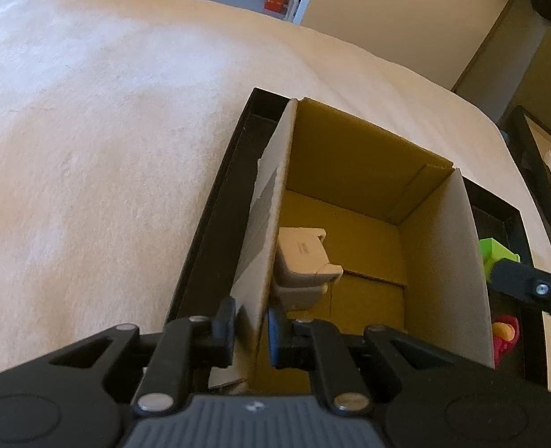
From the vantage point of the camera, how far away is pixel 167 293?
21.9 centimetres

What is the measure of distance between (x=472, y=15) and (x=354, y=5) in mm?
610

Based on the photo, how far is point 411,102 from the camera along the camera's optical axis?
0.553m

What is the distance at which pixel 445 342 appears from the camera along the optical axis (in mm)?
199

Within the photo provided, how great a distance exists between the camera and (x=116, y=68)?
1.167 feet

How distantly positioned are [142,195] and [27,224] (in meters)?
0.101

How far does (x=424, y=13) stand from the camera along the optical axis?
4.093 ft

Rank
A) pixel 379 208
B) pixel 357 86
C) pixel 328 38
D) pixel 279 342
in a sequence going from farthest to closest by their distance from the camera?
pixel 328 38, pixel 357 86, pixel 379 208, pixel 279 342

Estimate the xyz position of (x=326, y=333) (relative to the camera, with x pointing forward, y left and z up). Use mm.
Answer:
(94, -15, -32)

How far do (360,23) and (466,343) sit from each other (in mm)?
1589

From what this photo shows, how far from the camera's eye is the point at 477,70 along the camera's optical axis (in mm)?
1371

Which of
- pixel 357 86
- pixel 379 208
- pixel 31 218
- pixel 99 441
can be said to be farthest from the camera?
pixel 357 86

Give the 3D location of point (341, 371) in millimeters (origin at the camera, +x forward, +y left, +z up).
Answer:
(72, -16, -34)

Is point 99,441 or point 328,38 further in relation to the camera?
point 328,38

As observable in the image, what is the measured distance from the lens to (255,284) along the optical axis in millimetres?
149

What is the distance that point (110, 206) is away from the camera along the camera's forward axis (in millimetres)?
243

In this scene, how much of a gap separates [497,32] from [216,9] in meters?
1.509

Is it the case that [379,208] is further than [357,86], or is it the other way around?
[357,86]

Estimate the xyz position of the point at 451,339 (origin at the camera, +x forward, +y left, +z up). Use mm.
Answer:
(195, -121, -78)

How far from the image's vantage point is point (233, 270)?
0.802ft

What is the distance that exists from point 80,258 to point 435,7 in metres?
1.718

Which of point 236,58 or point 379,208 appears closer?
point 379,208

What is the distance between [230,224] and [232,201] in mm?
23
